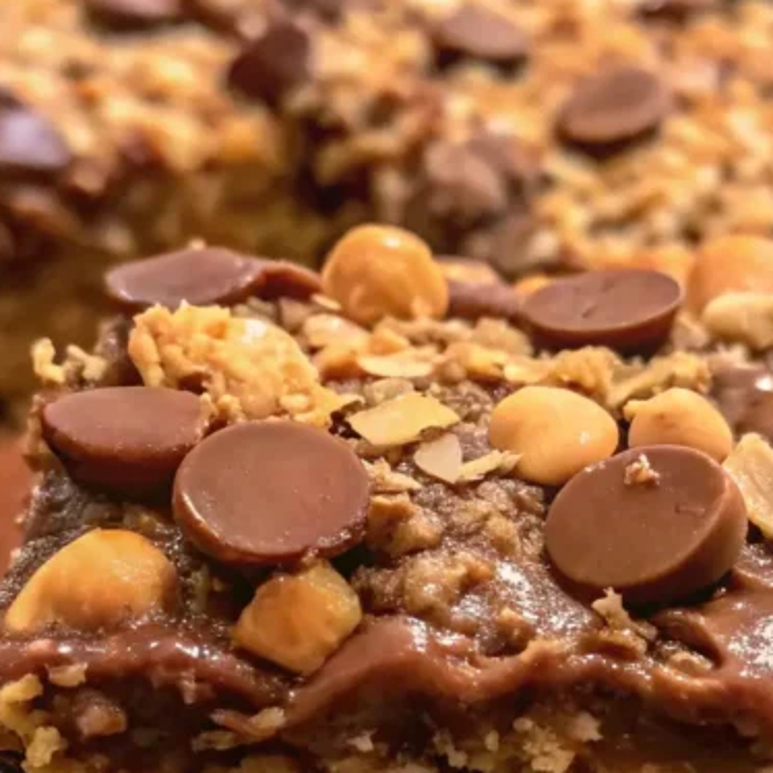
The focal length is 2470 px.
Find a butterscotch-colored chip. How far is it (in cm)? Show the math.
Position in the image: (94, 583)
Edge pixels: (3, 616), (168, 559)
Apparent span = sqrt((168 - 3)^2 + (616 - 559)^2) = 175 px
True span ≈ 1.0 cm
Depth = focal length * true span / apparent span = 2470 * 1.0 / 175 = 14.1 cm
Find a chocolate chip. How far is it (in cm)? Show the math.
Position in the image: (203, 280)
Edge pixels: (104, 282), (317, 275)
Apparent span = sqrt((317 - 104)^2 + (282 - 275)^2) = 213 px
True span ≈ 1.4 cm
Depth = focal length * true span / apparent span = 2470 * 1.4 / 213 = 16.2 cm
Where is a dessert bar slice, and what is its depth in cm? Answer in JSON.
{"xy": [521, 583], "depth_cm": 14.3}
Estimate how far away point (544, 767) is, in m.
0.141
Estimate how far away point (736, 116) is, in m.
0.226
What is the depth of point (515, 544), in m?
0.145
